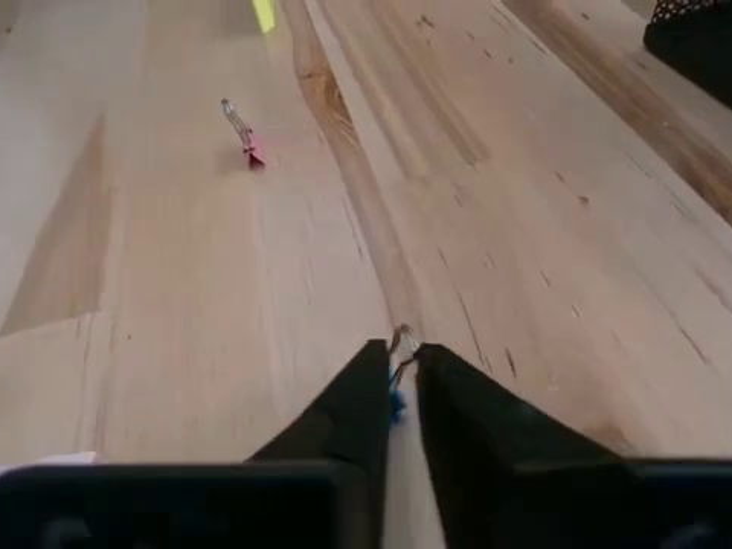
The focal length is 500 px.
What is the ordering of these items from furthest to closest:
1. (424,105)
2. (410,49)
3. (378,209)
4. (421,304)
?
(410,49), (424,105), (378,209), (421,304)

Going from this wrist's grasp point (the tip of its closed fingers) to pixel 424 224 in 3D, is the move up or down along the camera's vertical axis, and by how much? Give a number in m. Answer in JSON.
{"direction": "up", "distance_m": 0.034}

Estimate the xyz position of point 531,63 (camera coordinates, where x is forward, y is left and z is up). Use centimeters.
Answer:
(20.0, -6.7, 8.5)

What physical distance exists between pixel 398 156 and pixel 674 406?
0.366 ft

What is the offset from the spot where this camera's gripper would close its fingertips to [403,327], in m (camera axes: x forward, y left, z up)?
(0.023, 0.000, 0.005)

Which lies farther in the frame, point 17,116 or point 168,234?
point 17,116

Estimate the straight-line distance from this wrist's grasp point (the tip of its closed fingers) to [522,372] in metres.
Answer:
0.030

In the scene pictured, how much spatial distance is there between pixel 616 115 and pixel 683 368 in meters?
0.098

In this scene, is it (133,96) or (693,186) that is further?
(133,96)

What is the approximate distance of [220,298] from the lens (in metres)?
0.146

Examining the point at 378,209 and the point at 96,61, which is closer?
the point at 378,209

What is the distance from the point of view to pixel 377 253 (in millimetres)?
148

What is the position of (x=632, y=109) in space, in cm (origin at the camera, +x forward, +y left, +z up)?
(17.4, -9.3, 5.8)

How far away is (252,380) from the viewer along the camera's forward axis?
128mm

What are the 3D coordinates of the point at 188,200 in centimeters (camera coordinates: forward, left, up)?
(17.6, 6.3, 2.6)

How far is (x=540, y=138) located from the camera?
17.1 cm

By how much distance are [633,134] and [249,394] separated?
0.147 m

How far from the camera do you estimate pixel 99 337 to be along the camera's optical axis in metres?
0.143

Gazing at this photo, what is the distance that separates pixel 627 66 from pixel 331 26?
0.442 feet

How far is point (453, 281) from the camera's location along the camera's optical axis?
5.44 inches

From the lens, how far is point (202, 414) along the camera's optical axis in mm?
124

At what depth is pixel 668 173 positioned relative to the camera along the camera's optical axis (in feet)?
0.501

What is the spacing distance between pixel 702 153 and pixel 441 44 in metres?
0.114

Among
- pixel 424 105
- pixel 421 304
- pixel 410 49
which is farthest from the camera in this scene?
pixel 410 49

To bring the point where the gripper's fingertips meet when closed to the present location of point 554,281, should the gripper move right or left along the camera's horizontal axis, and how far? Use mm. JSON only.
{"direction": "right", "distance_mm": 41}

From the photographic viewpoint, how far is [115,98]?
229mm

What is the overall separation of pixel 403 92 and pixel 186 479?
0.189 m
